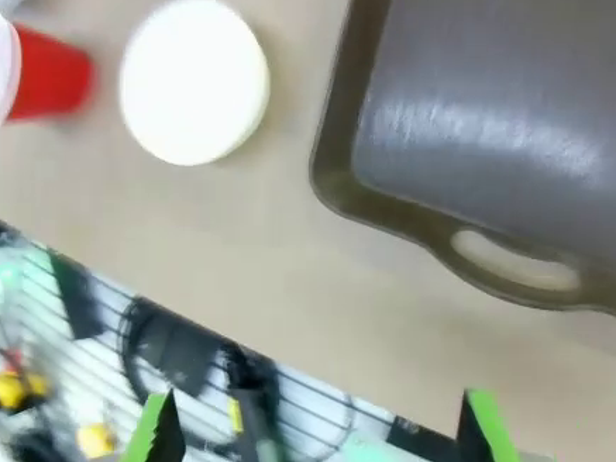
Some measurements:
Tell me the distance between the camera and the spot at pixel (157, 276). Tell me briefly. It's roughly 43.1cm from the lens.
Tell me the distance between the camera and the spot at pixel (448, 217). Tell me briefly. It's roughly 32.2cm from the lens.
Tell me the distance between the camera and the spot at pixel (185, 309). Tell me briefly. It's roughly 42.3cm from the lens.
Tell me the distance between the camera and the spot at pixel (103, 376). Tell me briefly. It's roughly 69.5cm from the lens.
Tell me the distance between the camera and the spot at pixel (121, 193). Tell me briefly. It's roughly 43.7cm from the lens.
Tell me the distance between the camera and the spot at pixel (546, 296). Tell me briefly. It's roughly 27.4cm from the lens.
